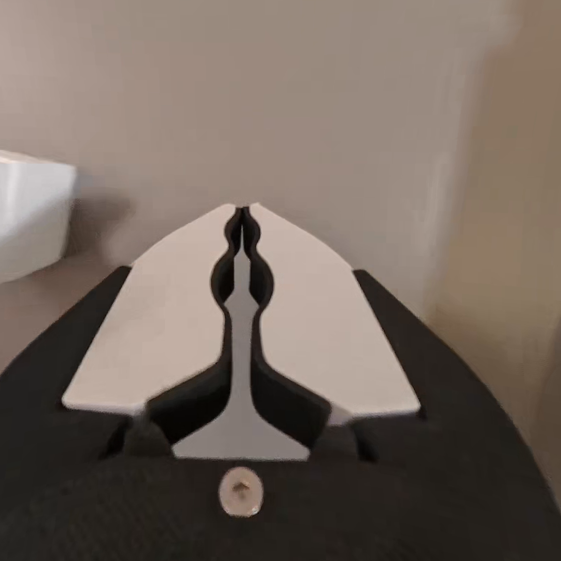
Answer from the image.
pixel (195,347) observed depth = 3.0 inches.
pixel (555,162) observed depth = 7.8 inches.
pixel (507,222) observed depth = 8.0 inches.
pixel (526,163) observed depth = 7.8 inches.
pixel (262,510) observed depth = 2.1 inches.
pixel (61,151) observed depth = 6.7 inches.
